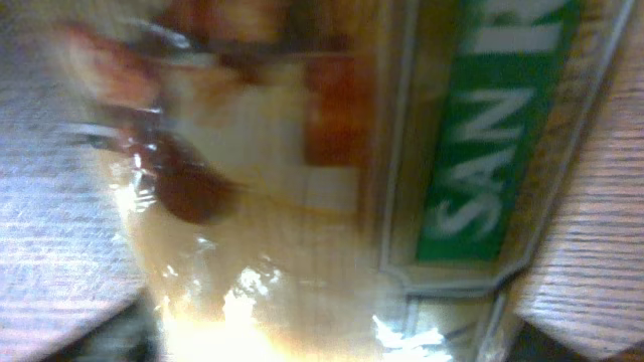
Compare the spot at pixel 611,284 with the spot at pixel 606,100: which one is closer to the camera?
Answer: the spot at pixel 606,100
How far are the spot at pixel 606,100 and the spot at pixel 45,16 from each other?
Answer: 11.3 centimeters
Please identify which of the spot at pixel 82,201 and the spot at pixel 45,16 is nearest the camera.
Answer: the spot at pixel 45,16
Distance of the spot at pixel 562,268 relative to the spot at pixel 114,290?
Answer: 13.3 centimeters
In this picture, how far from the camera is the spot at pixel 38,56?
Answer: 6.8 centimeters
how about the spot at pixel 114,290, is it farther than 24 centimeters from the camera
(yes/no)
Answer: no
